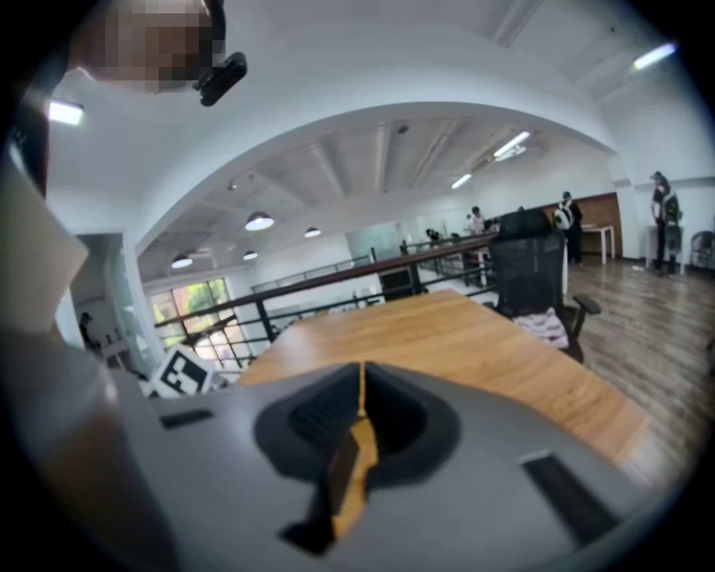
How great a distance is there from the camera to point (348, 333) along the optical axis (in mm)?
693

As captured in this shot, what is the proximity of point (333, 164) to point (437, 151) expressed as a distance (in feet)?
8.885

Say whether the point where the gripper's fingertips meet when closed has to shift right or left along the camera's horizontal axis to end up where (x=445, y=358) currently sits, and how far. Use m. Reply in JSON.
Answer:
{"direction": "right", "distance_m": 0.228}

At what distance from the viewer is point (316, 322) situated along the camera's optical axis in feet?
2.971

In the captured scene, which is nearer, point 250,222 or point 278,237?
point 250,222

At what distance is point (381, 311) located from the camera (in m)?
0.859

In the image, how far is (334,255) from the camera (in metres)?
6.080

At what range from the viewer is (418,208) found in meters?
5.530

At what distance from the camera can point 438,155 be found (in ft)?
12.382

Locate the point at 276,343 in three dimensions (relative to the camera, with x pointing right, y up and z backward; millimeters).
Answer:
(-419, -309, -737)

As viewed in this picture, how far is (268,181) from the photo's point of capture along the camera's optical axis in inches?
136.57

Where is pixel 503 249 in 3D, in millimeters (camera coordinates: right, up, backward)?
(884, 192, -867)

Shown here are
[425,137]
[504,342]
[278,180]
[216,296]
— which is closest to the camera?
[504,342]

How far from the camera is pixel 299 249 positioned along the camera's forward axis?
19.694 ft

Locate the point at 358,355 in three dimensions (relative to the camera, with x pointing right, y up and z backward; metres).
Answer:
(-0.015, -0.245, -0.515)

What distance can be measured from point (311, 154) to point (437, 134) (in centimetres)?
297.4

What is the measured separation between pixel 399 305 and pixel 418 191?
231.04 inches

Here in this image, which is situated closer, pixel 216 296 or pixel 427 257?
pixel 427 257

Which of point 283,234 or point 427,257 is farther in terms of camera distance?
point 283,234

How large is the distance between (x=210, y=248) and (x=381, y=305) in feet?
18.720

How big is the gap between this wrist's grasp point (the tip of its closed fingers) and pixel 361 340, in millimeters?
534

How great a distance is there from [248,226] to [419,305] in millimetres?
3228

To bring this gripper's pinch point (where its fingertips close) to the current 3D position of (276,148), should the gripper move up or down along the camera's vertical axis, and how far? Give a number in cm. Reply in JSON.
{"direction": "up", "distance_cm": 113.1}

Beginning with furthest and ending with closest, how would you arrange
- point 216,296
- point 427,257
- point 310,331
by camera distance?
1. point 216,296
2. point 427,257
3. point 310,331

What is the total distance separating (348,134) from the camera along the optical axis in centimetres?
285.8

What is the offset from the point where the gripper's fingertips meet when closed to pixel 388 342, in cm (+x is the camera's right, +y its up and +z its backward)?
(9.5, -16.1, -44.7)

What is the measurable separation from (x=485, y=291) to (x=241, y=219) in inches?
257.93
